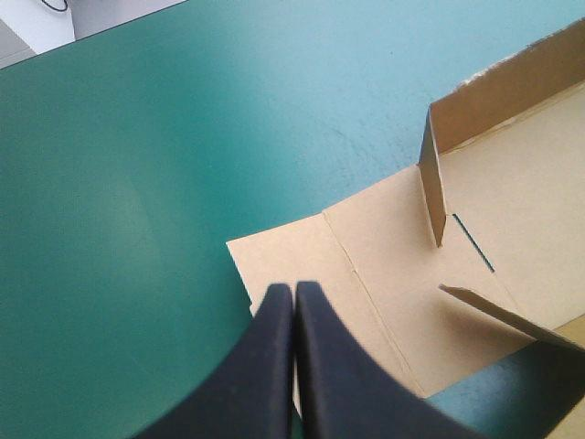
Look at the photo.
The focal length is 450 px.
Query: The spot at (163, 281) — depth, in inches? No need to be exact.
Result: Roughly 17 inches from the viewpoint.
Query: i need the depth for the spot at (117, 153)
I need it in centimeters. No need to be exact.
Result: Maybe 50 centimeters.
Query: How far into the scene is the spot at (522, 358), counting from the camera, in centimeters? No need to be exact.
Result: Depth: 36 centimeters.
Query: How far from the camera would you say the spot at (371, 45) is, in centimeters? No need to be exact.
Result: 50 centimeters from the camera.
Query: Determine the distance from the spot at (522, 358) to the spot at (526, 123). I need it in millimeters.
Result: Around 209 millimeters, point to point.
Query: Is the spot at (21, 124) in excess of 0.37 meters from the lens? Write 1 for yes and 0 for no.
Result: 1
